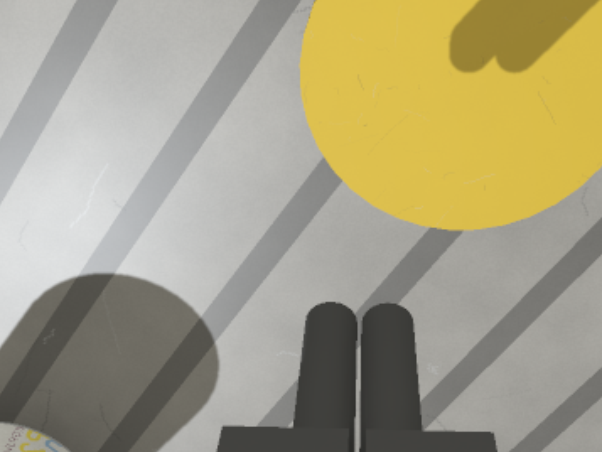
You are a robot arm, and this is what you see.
Which is more close to camera, the spot at (x=144, y=434) or the coaster at (x=473, y=71)?
(a) the spot at (x=144, y=434)
(b) the coaster at (x=473, y=71)
(b) the coaster at (x=473, y=71)
Depth to the spot at (x=54, y=373), please.
(a) 96.9 cm
(b) 29.1 cm
(c) 53.1 cm
(d) 16.0 cm
(b) 29.1 cm
What distance is there between the spot at (x=186, y=275) and the coaster at (x=473, y=71)?
(a) 11.4 cm
(b) 7.2 cm
(c) 4.5 cm
(a) 11.4 cm
Q: distance between the spot at (x=432, y=263) and the spot at (x=54, y=373)?
(a) 7.3 cm
(b) 52.2 cm
(c) 14.0 cm
(d) 27.1 cm
(c) 14.0 cm
What distance is there between the spot at (x=100, y=321) and the spot at (x=520, y=76)?
(a) 16.1 cm
(b) 26.0 cm
(c) 9.9 cm
(a) 16.1 cm
